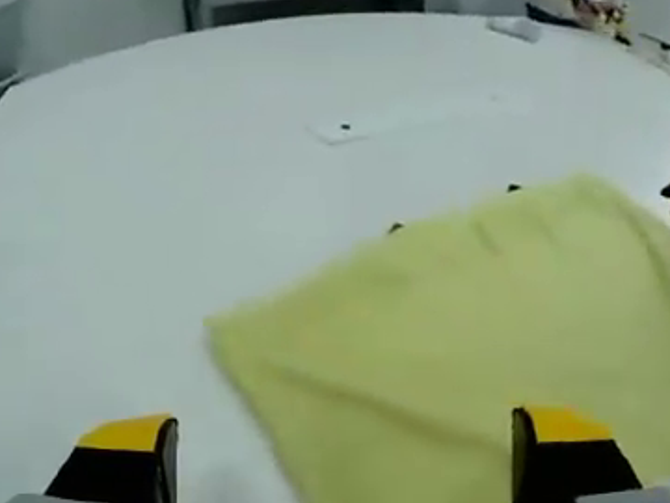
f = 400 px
(1) Estimate the camera's range to the white table located at (x=179, y=183). (in centimeters)
Solution: 29.7 cm or so.
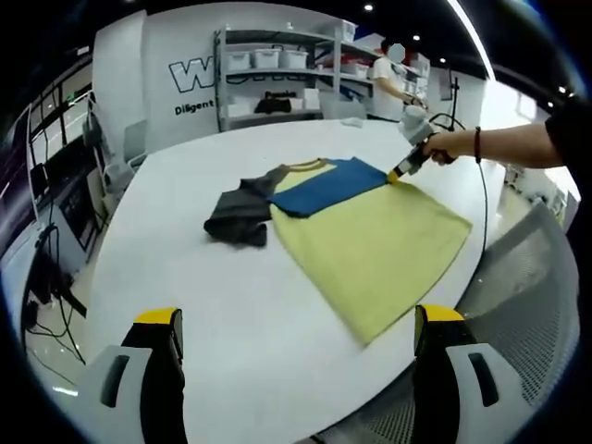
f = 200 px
(2) Estimate the camera's range to the yellow garment located at (x=379, y=245). (in centimeters)
Solution: 27.9 cm or so.
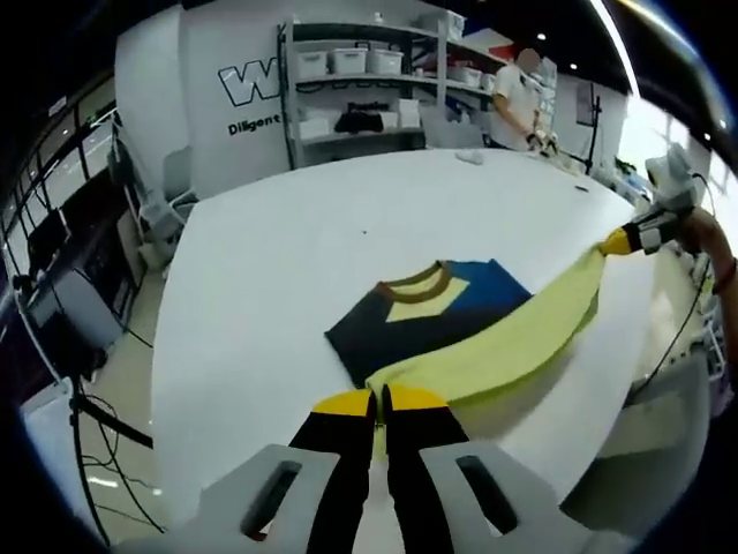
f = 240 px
(3) Estimate the camera's range to point (x=537, y=403). (in centimeters)
Solution: 15.9 cm or so.
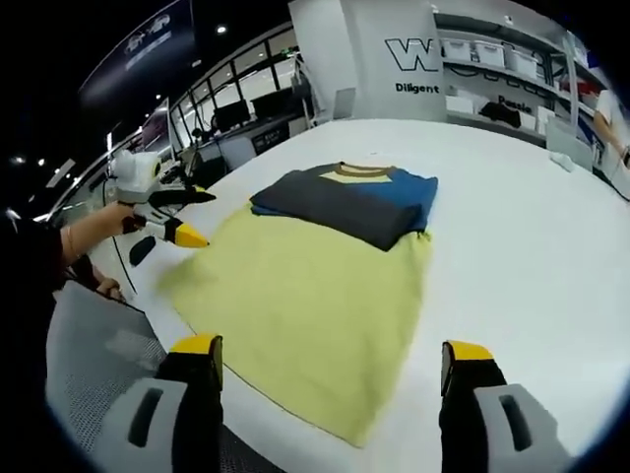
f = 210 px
(4) Estimate the camera's range to the garment located at (x=346, y=202). (in centimeters)
Solution: 32.3 cm or so.
